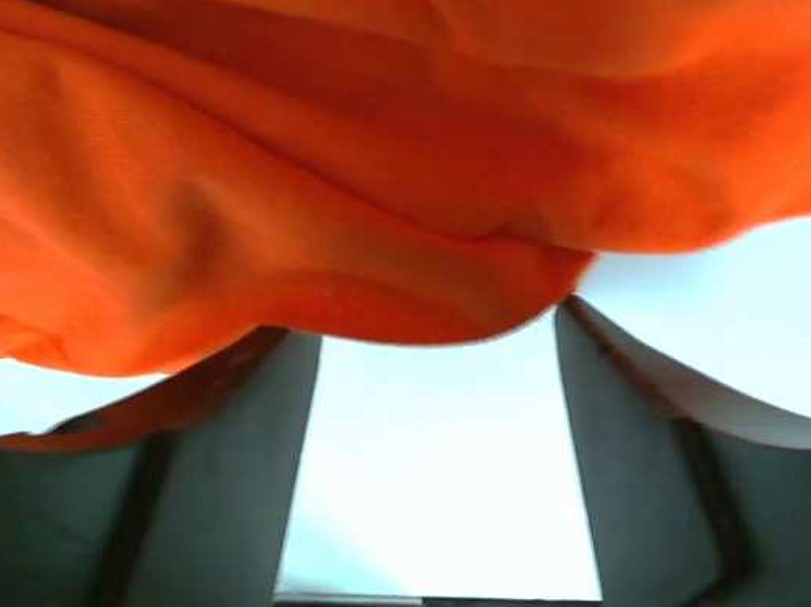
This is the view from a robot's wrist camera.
Input: What direction, left or right, puts the gripper in line with the orange fabric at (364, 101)?
Output: left
Input: how far forward along the gripper's axis is the orange fabric relative to the finger tips
Use cm. Number only.
Output: 0.9
